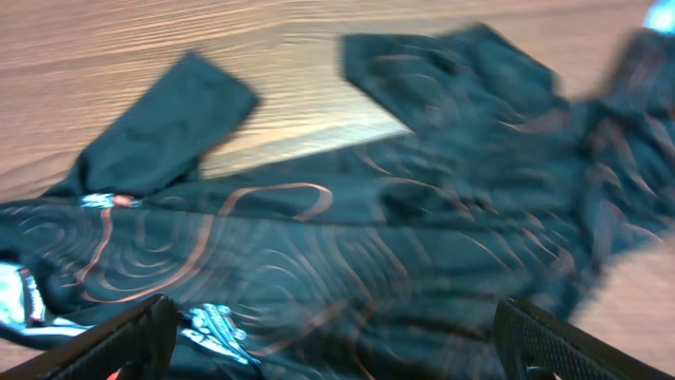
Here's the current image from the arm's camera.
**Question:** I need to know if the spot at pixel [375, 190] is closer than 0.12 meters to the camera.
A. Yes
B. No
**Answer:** B. No

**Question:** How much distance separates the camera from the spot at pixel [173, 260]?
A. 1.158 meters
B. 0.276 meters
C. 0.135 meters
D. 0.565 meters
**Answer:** B. 0.276 meters

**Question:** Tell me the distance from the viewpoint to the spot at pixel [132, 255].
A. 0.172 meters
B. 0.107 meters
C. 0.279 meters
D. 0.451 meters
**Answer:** C. 0.279 meters

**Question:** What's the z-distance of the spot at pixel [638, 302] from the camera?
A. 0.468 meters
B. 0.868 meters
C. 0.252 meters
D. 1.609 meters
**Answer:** C. 0.252 meters

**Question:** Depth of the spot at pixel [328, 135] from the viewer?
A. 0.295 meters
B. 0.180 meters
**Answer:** A. 0.295 meters

